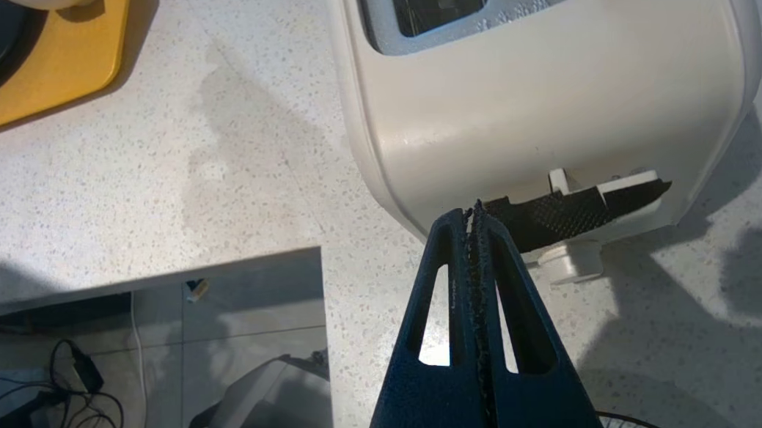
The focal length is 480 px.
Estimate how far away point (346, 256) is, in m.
0.334
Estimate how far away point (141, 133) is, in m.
0.409
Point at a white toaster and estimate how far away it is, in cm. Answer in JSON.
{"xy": [528, 92], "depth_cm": 13.9}
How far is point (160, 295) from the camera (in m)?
1.457
